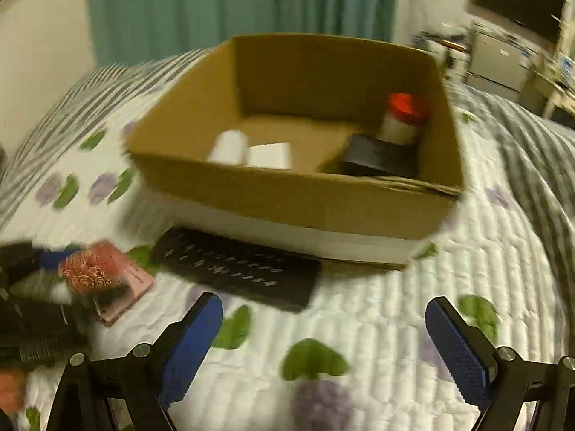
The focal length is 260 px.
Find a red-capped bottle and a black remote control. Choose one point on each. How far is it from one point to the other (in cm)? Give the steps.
Red-capped bottle: pixel (402, 119), depth ≈ 21.3 cm
Black remote control: pixel (236, 266), depth ≈ 19.1 cm
Difference across the image ≈ 18.5 cm
Depth difference = 21.3 − 19.1 = 2.2 cm
Distance = √(difference across the image² + depth difference²) = √(18.5² + 2.2²) = 18.6 cm
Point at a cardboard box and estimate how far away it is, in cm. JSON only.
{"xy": [282, 191], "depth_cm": 13.6}
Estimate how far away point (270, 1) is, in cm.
147.3
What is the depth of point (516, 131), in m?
0.288
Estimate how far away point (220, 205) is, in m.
0.157
